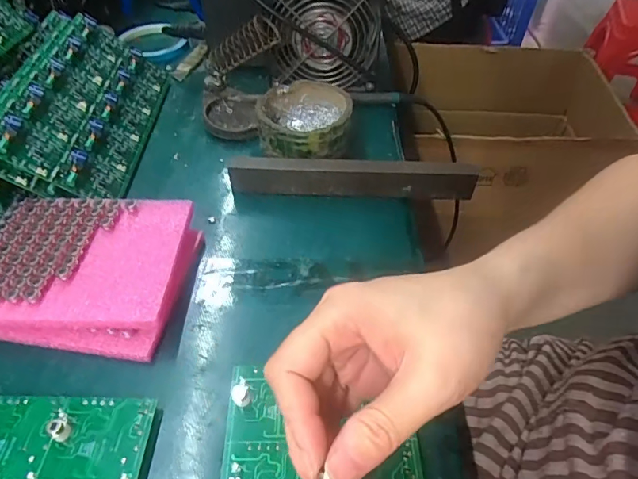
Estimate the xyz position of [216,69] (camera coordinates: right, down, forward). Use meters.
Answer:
(-0.108, -0.180, 0.469)

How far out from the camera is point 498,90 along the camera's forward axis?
3.623ft

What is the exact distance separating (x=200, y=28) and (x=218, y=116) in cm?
12.5

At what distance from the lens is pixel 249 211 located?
392 mm

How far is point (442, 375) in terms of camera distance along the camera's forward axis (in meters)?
0.18

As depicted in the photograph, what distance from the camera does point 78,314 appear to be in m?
0.28

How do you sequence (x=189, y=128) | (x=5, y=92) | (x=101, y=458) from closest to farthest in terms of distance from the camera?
(x=101, y=458)
(x=5, y=92)
(x=189, y=128)

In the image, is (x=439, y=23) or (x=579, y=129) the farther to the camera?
(x=579, y=129)

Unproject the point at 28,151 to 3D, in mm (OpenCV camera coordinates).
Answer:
(-229, -69, 348)

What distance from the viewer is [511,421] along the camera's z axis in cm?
36.6

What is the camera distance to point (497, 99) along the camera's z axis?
44.37 inches

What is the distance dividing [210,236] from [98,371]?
0.13m

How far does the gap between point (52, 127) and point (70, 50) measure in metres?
0.10

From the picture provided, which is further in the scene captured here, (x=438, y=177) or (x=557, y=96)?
(x=557, y=96)

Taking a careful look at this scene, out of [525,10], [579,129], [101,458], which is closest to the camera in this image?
[101,458]

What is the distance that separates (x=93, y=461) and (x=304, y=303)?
159 millimetres

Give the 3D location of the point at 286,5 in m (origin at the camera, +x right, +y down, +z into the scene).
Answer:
(-0.032, -0.233, 0.441)

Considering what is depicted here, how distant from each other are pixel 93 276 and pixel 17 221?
8.0 centimetres

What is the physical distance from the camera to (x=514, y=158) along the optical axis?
0.85 m

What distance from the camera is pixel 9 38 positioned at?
392 millimetres

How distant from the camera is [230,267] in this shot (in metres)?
0.35

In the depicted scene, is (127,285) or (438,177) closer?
(127,285)

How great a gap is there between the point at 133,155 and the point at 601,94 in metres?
1.18
